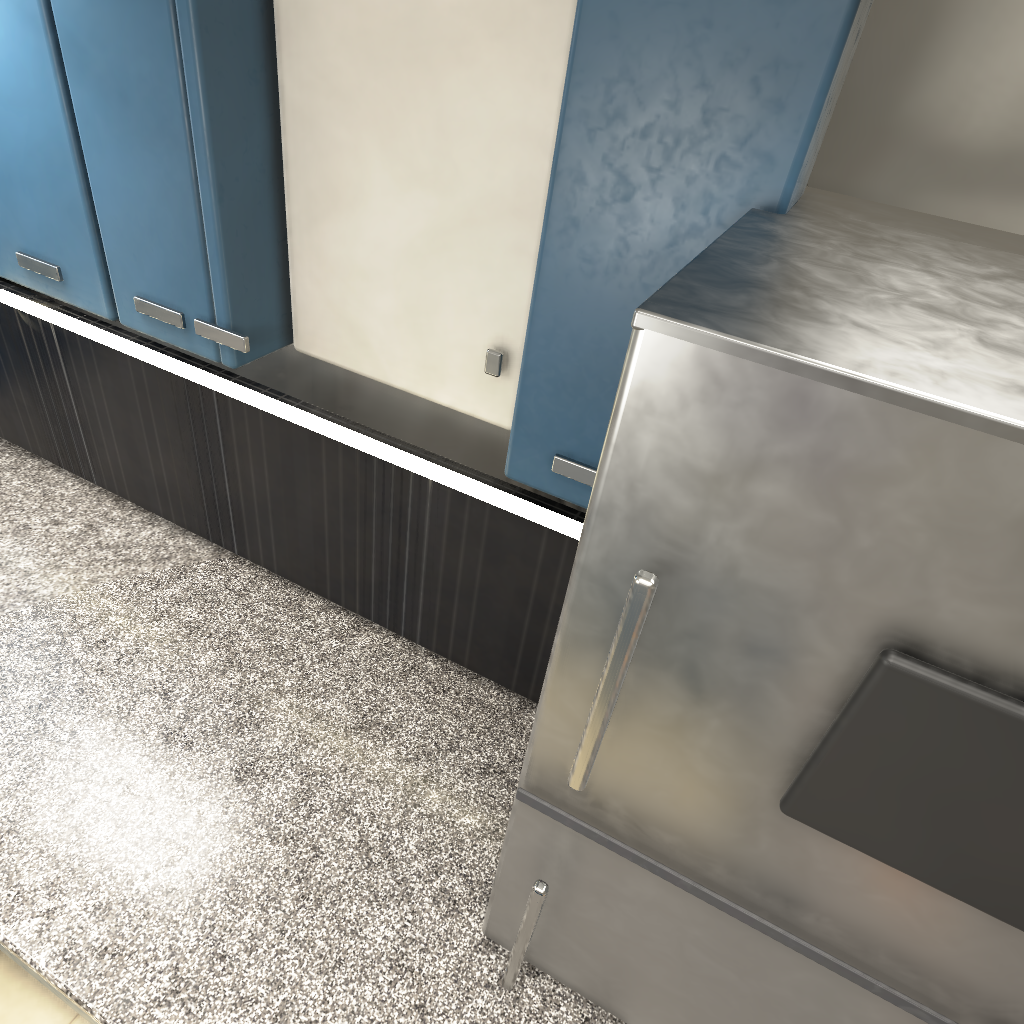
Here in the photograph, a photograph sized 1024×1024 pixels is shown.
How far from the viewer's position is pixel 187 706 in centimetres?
166.2

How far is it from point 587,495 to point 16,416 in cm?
201.2

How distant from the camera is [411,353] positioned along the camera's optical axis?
165.2 cm

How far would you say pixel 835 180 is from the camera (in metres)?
1.303

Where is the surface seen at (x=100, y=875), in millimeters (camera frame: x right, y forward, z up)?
(-805, 1340, -711)

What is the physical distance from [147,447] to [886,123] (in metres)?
1.978

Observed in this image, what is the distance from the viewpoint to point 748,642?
0.715 meters

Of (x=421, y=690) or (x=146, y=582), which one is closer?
(x=421, y=690)

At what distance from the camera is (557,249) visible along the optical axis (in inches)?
46.37

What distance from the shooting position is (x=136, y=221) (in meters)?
1.593

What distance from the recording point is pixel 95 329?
1.811 m

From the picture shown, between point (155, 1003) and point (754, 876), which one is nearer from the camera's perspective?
point (754, 876)

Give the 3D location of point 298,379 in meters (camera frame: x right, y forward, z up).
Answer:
(-0.688, 2.205, 0.427)

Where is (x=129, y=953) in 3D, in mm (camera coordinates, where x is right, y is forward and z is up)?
(-695, 1244, -802)

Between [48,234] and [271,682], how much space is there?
128.3 centimetres

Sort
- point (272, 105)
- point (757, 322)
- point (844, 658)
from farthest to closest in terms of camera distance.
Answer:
point (272, 105), point (844, 658), point (757, 322)

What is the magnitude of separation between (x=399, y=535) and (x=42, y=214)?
47.79 inches

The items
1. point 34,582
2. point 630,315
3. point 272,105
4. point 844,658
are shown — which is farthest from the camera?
point 34,582

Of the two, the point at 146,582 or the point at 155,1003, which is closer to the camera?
the point at 155,1003

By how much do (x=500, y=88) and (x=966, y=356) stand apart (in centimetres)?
100.9

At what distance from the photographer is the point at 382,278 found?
62.31 inches

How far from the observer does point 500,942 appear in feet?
4.366

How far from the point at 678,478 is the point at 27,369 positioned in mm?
2221
